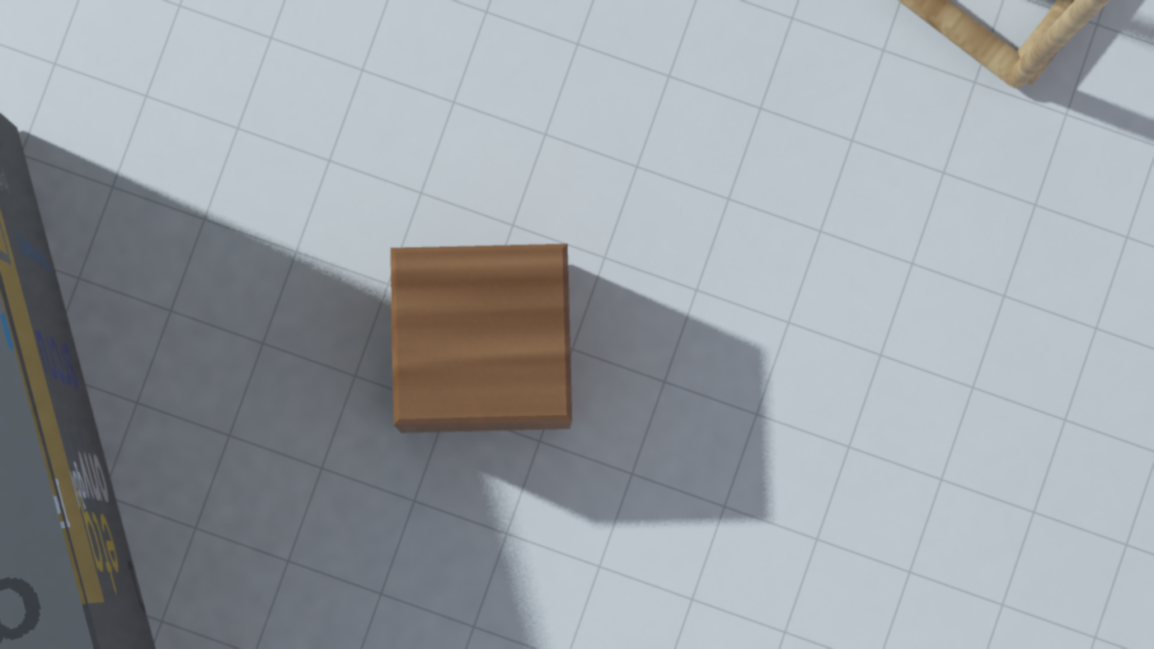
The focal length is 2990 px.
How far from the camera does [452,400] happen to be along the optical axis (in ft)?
1.564

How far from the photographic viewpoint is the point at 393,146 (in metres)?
0.509

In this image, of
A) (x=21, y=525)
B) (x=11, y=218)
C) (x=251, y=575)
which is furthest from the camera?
(x=251, y=575)

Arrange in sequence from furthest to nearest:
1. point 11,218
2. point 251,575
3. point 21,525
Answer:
1. point 251,575
2. point 11,218
3. point 21,525

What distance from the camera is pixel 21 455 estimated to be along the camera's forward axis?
440 millimetres

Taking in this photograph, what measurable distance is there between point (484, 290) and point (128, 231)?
0.068 meters

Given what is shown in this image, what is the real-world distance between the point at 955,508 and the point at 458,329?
9.2 centimetres

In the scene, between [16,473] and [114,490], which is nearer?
[16,473]

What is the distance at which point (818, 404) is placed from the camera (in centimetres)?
50.6

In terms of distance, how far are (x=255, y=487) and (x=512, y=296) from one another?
60 mm

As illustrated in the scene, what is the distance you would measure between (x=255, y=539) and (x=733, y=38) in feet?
0.386

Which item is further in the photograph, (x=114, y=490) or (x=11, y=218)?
(x=114, y=490)

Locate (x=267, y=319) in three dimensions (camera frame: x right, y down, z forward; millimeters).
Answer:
(-52, -1, 506)

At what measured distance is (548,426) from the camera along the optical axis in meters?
0.493

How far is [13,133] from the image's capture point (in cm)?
50.0

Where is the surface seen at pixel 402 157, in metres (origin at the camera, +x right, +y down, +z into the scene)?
(-0.030, -0.028, 0.509)

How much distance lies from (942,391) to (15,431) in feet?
0.523

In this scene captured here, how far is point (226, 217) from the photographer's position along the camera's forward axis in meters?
0.507

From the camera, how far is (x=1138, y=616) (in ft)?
1.654

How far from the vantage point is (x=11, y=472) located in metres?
0.439

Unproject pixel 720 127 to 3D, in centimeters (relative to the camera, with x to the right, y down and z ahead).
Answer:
(2.5, -3.4, 51.0)
